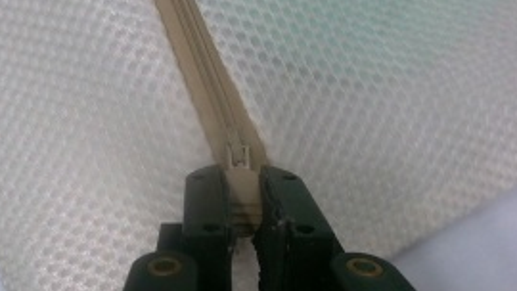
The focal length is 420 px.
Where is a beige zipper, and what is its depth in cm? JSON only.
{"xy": [236, 148], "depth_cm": 11.0}
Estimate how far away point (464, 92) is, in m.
0.14
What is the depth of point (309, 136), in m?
0.14
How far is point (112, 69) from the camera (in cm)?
14.2
